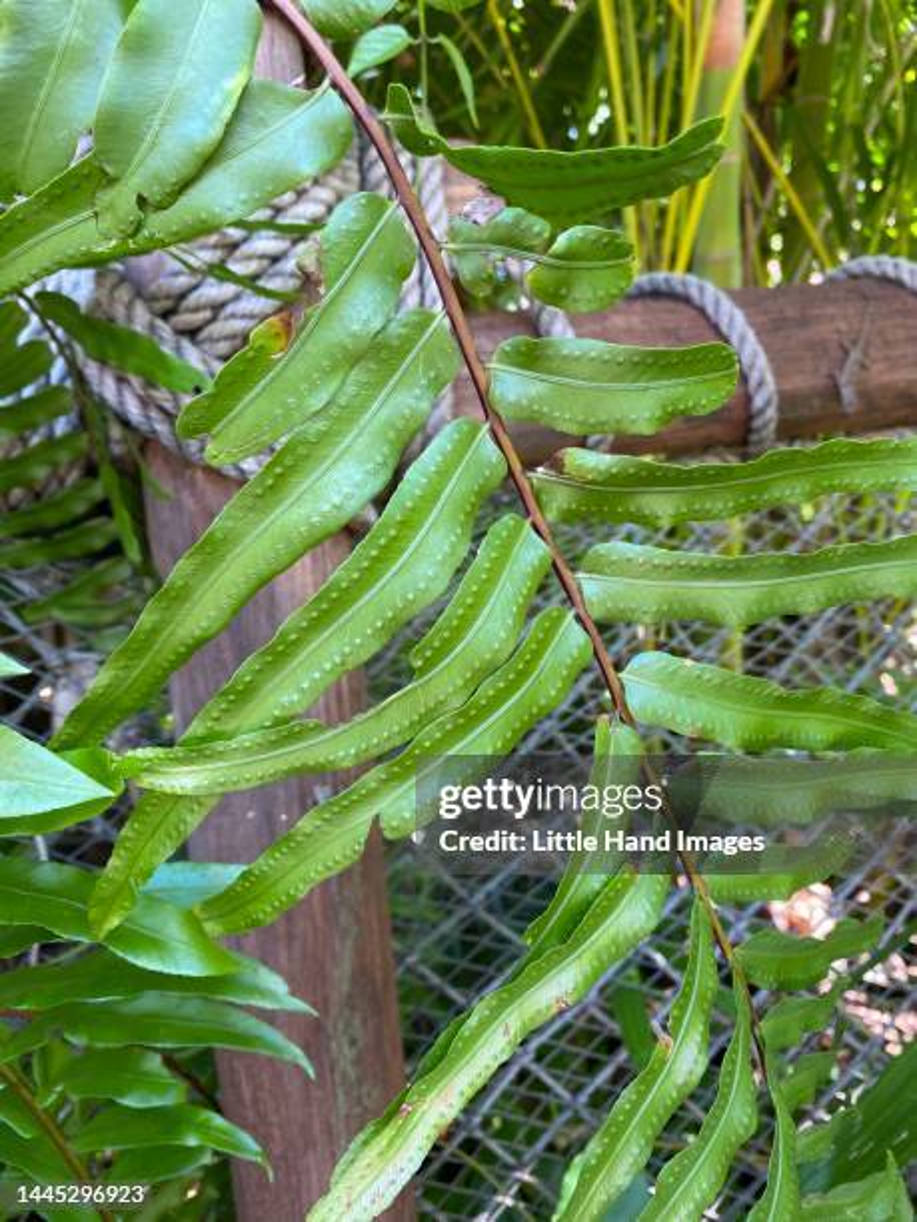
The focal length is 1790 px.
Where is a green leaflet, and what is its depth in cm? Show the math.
Position in the image: (328, 635)
Endpoints: (92, 919), (492, 444)
Apparent size = √((492 - 92)² + (919 - 444)²) = 621 px
Real size ≈ 14.0 cm
Distance from the camera = focal length · real size / apparent size = 1790 · 14.0 / 621 = 40.4 cm
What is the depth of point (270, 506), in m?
0.400
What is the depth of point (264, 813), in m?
0.559
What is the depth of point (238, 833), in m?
0.562
